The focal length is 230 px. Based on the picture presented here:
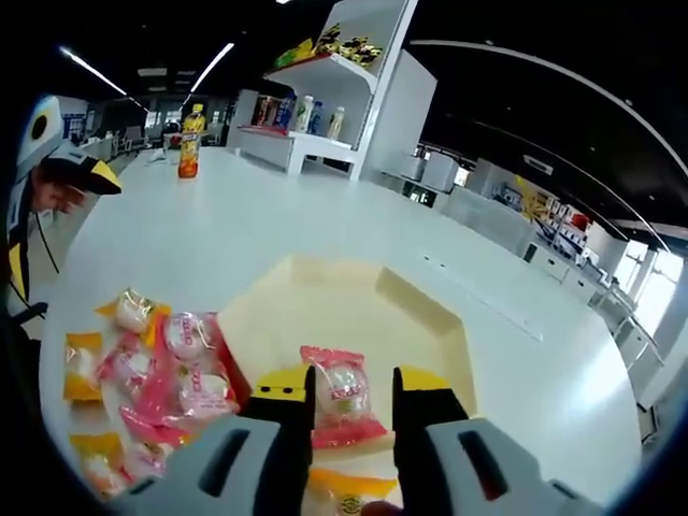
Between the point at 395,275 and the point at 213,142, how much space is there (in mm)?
6365

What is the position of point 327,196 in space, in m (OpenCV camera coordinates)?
(-0.078, -0.180, 0.636)

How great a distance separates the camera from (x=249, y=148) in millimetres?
1007

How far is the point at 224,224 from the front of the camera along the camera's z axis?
319 millimetres

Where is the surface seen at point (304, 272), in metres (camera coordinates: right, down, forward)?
(-0.051, 0.015, 0.232)

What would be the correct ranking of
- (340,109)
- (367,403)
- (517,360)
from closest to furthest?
(367,403)
(517,360)
(340,109)

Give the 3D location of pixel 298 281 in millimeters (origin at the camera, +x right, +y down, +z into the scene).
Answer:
(-56, 23, 224)

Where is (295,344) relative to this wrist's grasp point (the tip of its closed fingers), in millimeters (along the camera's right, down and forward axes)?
(-59, 14, 40)

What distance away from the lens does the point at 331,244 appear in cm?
36.1

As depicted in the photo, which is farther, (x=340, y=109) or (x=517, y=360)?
(x=340, y=109)

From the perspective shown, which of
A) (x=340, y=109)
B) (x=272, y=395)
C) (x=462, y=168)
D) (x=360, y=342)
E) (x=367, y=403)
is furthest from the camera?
(x=462, y=168)

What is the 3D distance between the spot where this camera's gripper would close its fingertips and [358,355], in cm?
3.2

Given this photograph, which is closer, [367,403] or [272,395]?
[272,395]

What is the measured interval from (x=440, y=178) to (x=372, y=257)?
2.198 m

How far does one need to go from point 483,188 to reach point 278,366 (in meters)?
6.434

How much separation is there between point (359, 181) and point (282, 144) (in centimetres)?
43.6

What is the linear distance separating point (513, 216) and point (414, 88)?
267.7cm

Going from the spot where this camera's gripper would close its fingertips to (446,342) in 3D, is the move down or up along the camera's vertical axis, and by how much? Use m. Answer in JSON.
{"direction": "down", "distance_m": 0.027}

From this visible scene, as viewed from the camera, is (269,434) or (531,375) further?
(531,375)

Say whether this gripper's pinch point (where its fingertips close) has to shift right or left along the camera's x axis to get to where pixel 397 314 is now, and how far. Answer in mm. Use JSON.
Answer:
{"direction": "right", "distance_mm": 35}

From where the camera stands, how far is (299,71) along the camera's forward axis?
805 mm

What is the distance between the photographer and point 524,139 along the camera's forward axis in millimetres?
3198

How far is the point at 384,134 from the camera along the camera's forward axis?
2.445 metres

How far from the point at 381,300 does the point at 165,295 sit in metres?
0.231

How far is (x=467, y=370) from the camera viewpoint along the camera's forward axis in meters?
0.152

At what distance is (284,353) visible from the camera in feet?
0.513

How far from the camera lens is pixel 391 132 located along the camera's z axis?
2.519 metres
